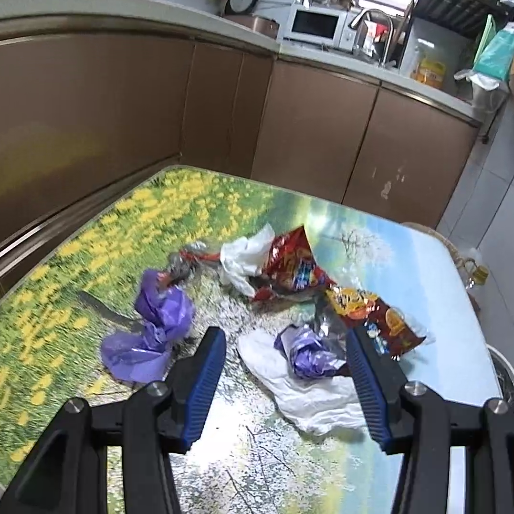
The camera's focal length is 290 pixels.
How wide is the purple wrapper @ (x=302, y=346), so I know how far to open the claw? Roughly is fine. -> about 34mm
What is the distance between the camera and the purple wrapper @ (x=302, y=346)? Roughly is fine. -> about 225mm
